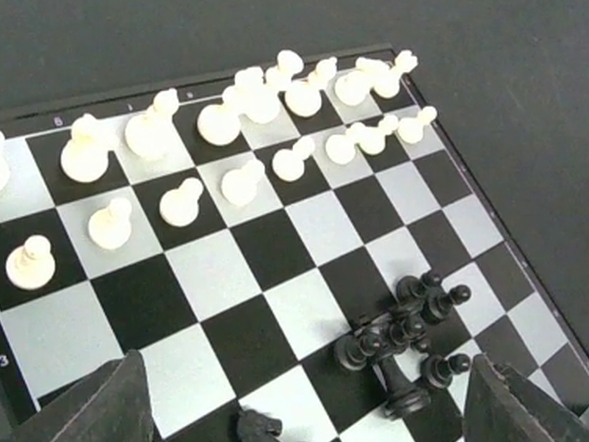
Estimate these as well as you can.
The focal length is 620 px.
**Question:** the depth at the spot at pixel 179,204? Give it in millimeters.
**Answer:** 250 mm

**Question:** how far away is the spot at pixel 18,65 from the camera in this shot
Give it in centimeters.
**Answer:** 27.1 cm

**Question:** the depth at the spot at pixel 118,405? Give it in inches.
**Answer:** 3.3 in

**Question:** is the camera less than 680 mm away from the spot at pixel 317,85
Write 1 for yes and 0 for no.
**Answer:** 1

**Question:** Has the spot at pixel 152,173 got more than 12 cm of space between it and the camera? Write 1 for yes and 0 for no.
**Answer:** 1

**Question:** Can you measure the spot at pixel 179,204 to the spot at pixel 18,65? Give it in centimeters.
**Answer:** 10.1 cm

